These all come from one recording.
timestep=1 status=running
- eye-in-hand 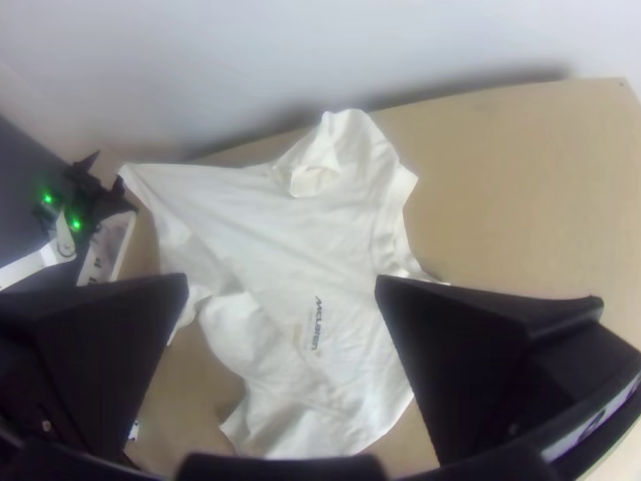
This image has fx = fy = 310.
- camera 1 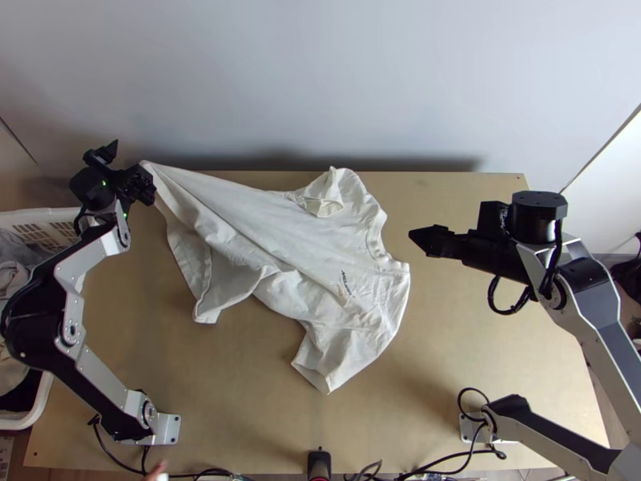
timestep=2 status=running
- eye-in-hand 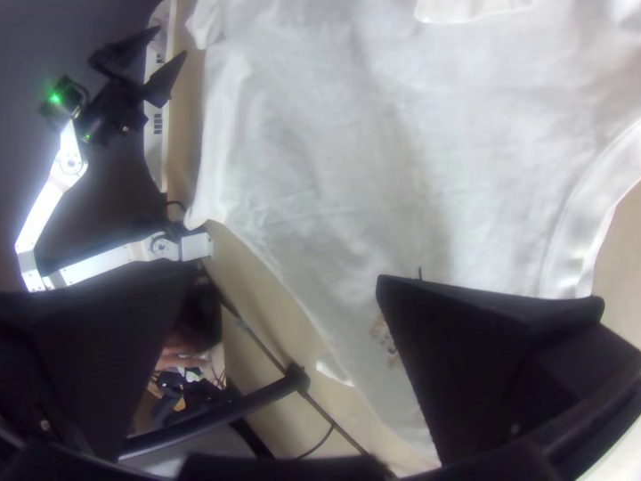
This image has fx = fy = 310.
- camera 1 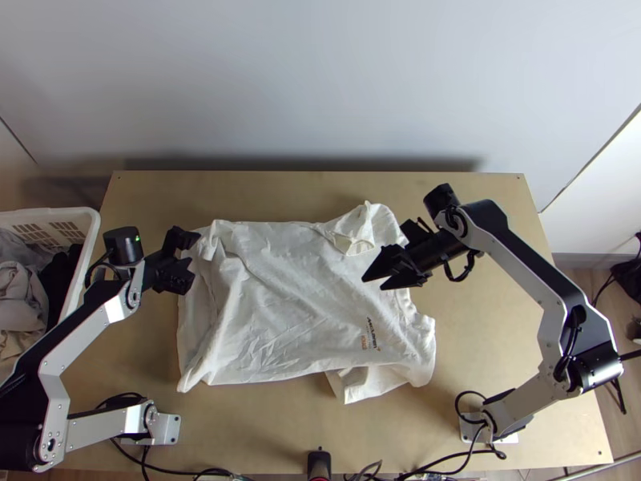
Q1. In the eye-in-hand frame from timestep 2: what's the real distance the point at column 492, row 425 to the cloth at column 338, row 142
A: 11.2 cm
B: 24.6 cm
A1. B

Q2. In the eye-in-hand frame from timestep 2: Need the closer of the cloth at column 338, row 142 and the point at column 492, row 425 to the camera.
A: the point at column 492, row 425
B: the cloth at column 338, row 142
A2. A

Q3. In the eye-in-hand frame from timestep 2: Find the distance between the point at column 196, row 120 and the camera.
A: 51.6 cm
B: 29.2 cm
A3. A

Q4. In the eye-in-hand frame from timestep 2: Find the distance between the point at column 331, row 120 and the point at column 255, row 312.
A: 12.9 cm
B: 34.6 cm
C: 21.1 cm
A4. B

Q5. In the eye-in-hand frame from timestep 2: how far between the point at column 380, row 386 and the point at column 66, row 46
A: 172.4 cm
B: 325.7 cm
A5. A

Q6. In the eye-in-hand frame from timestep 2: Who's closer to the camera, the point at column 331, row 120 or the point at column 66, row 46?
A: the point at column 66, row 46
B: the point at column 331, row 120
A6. B

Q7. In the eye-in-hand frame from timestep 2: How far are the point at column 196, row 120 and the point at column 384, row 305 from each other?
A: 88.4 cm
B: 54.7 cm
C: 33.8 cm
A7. B

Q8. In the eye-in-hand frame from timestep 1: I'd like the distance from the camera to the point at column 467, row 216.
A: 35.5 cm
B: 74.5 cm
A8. A

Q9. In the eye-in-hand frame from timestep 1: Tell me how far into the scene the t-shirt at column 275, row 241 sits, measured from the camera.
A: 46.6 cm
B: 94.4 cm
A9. A

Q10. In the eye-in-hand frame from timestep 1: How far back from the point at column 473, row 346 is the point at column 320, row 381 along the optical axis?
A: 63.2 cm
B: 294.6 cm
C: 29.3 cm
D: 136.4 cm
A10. C

